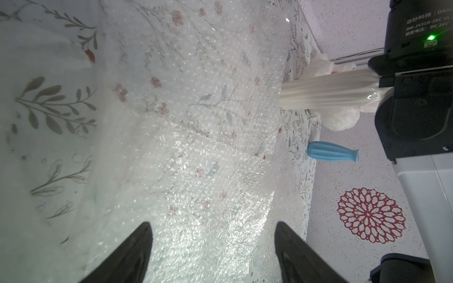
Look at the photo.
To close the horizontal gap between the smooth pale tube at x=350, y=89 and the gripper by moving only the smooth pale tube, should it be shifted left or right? left
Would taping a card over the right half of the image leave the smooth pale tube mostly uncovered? no
